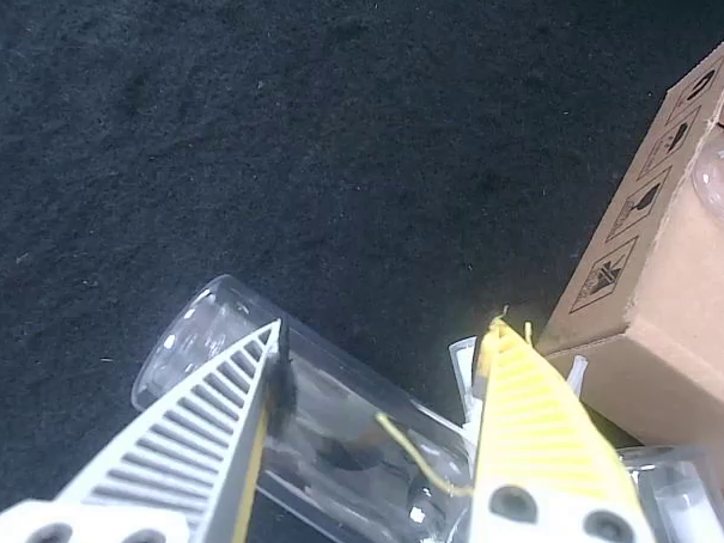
Q1. From the camera's point of view, is pixel (340, 267) or pixel (145, 389) farther away? Answer in a sentence.
A1. It's pixel (340, 267).

Q2. At what distance from the camera does pixel (704, 49) appear? Answer in a sentence.
A2. The depth is 253 millimetres.

Q3. Quick one: depth of pixel (206, 160)? Answer in a sentence.
A3. It's 188 millimetres away.

Q4. whats closer to the camera pixel (176, 421) or pixel (96, 519)
Answer in a sentence.
A4. Pixel (96, 519) sits closer.

Q5. How far is pixel (401, 474) from me, looking through this camera? Tell me briefly.
A5. Close to 138 millimetres.

